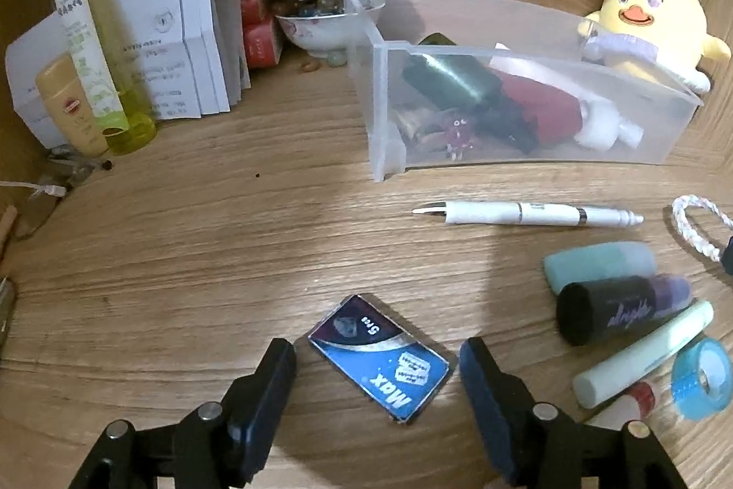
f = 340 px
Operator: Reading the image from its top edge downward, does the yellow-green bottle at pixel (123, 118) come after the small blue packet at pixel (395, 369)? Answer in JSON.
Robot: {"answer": "no"}
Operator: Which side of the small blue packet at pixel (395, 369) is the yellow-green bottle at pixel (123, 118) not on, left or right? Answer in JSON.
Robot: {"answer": "right"}
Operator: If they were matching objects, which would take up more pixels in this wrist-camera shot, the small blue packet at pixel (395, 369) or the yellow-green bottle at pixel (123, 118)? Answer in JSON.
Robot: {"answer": "the small blue packet"}
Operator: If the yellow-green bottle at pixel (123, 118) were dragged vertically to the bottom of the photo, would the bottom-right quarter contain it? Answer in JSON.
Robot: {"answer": "no"}
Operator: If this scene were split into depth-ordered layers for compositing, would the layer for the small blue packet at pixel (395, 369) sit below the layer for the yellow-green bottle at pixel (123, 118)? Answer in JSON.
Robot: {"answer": "no"}
